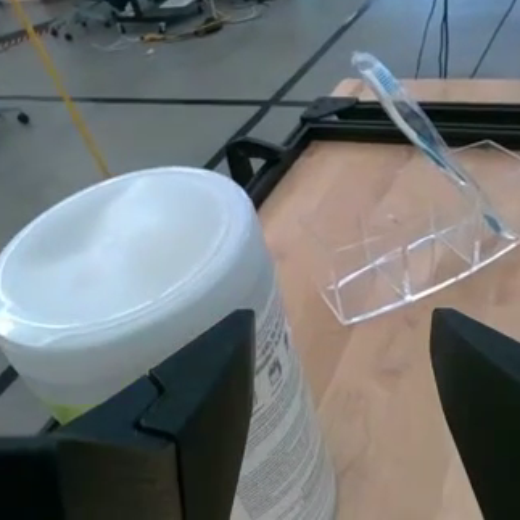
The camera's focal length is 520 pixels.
Prompt: Looking at the gripper, is the tall white canister at [152, 303] off to its left or its right?
Response: left

Prompt: The tall white canister at [152, 303] — depth?
Response: 16.5 cm

